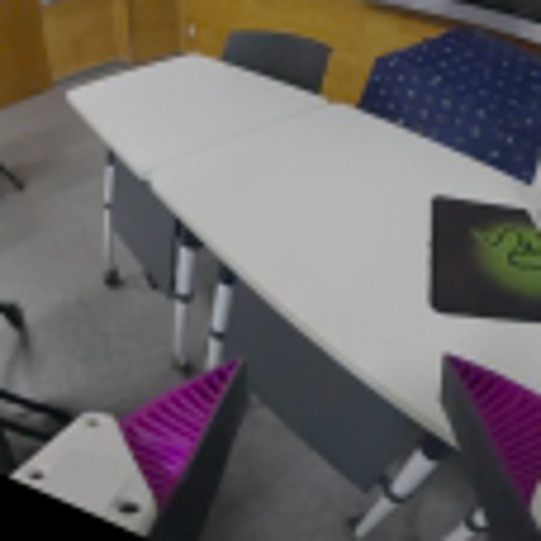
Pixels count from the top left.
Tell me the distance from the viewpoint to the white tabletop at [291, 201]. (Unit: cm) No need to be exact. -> It's roughly 66 centimetres from the lens.
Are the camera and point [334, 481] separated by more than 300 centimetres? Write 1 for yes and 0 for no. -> 0
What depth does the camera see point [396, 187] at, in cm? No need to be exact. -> 67 centimetres, roughly.
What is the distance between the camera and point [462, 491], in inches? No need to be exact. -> Roughly 40 inches from the viewpoint.
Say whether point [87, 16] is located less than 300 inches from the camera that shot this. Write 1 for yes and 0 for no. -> 1
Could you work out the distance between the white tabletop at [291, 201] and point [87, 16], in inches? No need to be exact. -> About 146 inches, straight-line.
